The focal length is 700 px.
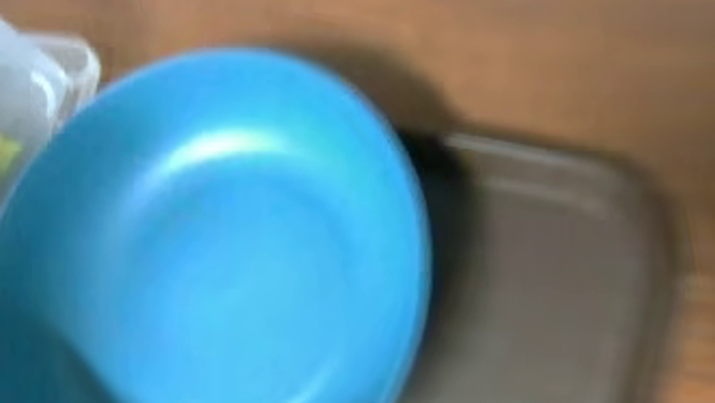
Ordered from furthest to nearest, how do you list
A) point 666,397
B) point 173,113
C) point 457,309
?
point 173,113 > point 457,309 > point 666,397

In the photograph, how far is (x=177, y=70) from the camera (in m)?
0.32

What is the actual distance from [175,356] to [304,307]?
66mm

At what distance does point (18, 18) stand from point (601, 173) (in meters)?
0.35

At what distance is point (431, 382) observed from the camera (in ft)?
0.93

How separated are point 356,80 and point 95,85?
0.474 feet

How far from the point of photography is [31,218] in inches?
12.84

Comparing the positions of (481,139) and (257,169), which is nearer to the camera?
(481,139)

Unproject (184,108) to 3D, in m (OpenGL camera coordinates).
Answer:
(-0.079, 0.042, -0.331)

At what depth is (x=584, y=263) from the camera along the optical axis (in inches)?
11.06

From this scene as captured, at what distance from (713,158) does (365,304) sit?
15.7 cm

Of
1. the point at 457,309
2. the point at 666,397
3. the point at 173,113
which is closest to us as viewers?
the point at 666,397

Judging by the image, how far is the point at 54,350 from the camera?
323mm

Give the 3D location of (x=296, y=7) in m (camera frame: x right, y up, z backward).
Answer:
(-0.030, 0.098, -0.369)

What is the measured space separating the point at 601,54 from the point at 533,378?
0.478 feet

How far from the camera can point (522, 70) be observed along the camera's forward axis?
319 mm

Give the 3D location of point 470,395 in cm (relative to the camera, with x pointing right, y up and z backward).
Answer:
(4.6, -7.9, -27.8)

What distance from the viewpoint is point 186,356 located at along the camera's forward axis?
0.32 meters

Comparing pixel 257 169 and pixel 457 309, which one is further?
pixel 257 169

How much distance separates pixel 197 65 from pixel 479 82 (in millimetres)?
126

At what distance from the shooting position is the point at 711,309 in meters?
0.26

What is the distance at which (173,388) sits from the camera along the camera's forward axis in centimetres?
31.8

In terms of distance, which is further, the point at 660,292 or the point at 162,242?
the point at 162,242
